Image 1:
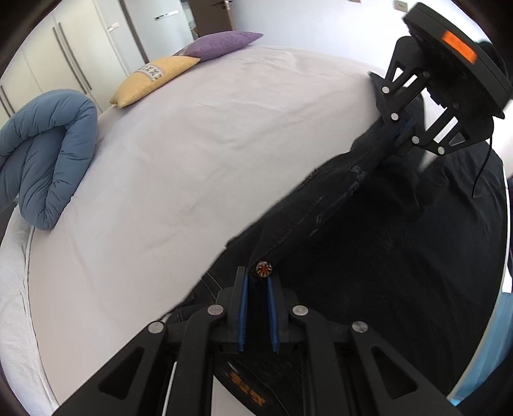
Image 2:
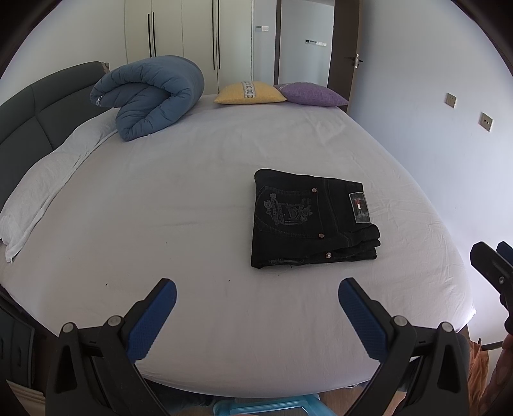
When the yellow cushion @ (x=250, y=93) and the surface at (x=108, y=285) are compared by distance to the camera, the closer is the surface at (x=108, y=285).
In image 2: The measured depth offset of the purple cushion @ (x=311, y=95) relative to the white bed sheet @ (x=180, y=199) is 52 cm.
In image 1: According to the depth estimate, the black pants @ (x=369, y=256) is 17 cm from the camera.
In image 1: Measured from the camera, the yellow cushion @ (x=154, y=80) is 70 cm away.
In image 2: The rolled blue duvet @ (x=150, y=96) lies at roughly 75 cm from the camera.
